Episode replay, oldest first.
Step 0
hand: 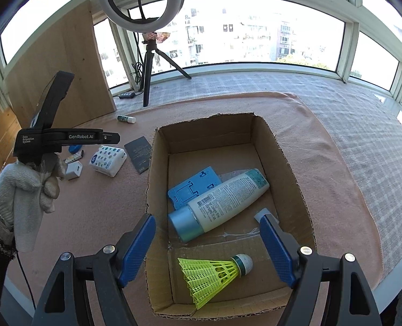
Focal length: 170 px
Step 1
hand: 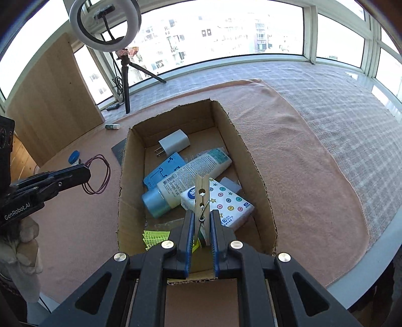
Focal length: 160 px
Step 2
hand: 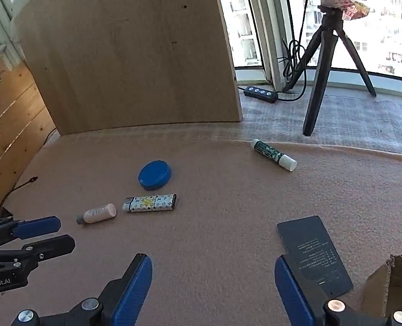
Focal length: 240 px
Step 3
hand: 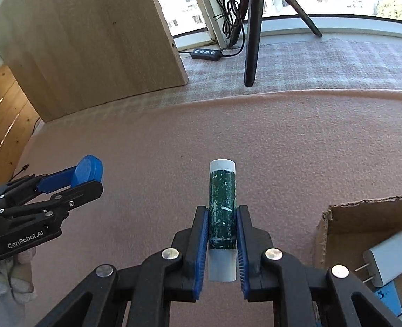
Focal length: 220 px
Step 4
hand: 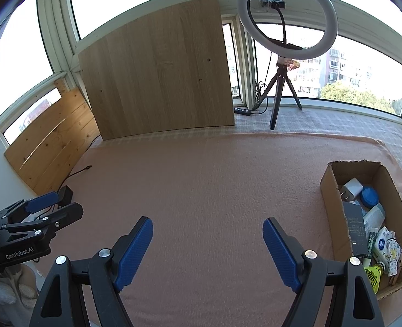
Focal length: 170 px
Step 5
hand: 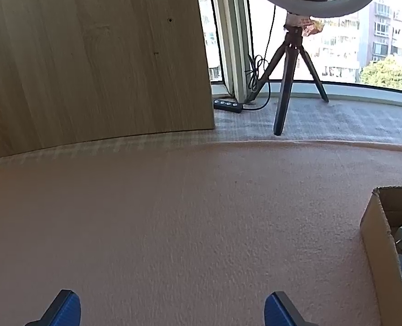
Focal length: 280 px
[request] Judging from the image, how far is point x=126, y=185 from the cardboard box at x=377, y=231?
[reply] ~0.350 m.
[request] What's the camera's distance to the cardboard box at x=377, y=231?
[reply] ~0.251 m.
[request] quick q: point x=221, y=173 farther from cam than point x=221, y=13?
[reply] No.
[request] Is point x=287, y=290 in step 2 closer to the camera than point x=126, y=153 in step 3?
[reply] Yes.
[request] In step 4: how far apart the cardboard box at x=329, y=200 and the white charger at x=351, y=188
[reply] ~0.064 m.
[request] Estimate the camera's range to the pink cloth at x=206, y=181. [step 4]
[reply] ~0.363 m.
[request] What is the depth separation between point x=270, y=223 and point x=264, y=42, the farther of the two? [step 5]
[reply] ~0.214 m.
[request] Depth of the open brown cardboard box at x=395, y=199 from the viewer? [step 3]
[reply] ~0.102 m.
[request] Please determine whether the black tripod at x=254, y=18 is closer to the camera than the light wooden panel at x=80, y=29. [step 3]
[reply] Yes.
